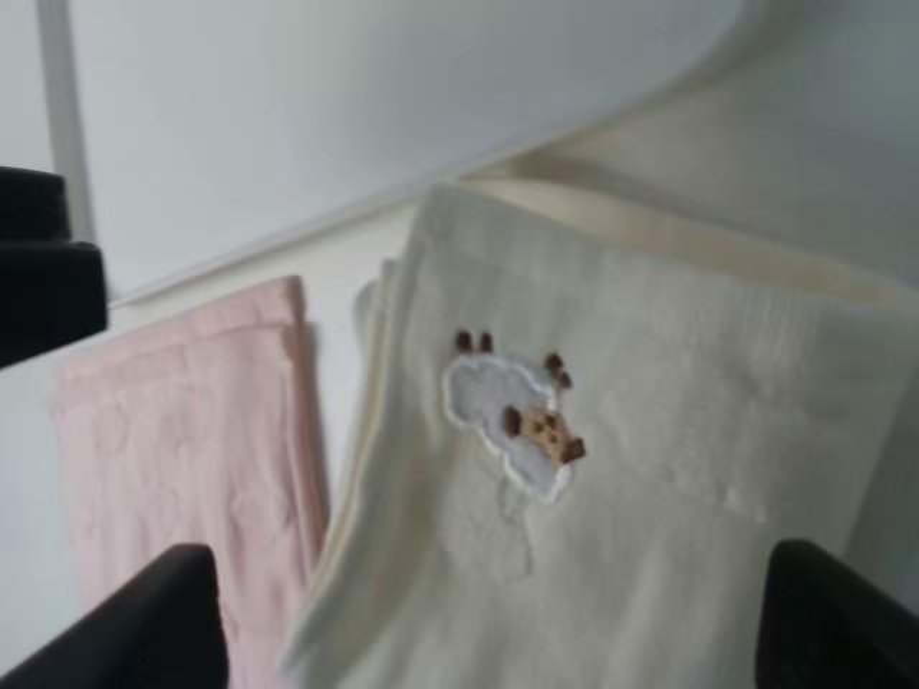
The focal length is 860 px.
how far do the fingers have to go forward to get to the pink towel @ (183, 416)
Measure in millimetres.
257
Left or right of the claw is the pink towel @ (183, 416)?
left
